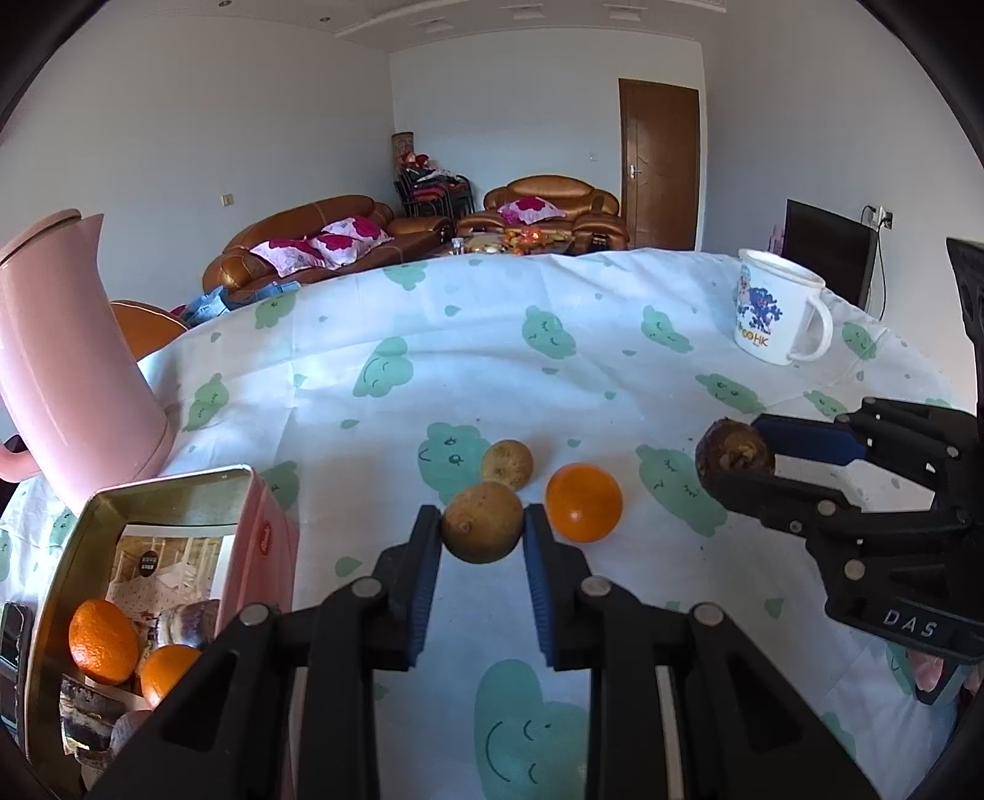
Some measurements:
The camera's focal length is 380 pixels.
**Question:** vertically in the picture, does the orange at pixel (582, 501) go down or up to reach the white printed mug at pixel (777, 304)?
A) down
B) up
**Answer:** B

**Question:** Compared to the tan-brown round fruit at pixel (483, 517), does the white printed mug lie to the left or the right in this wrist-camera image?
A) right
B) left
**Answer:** A

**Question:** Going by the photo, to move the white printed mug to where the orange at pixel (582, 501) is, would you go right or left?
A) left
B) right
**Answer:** A

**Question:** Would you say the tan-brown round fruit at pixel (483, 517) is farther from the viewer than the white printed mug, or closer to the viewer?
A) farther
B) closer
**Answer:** B

